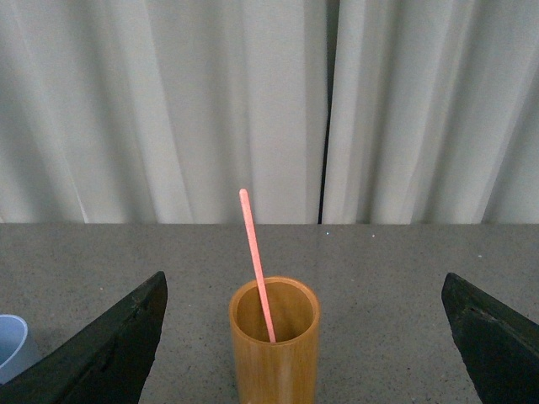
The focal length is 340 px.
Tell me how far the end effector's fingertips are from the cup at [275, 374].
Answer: Approx. 8.1in.
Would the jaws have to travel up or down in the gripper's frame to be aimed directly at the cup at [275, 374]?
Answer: Down.
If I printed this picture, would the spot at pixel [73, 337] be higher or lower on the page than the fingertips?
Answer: Lower.
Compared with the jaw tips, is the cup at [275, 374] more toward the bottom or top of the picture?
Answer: Bottom.
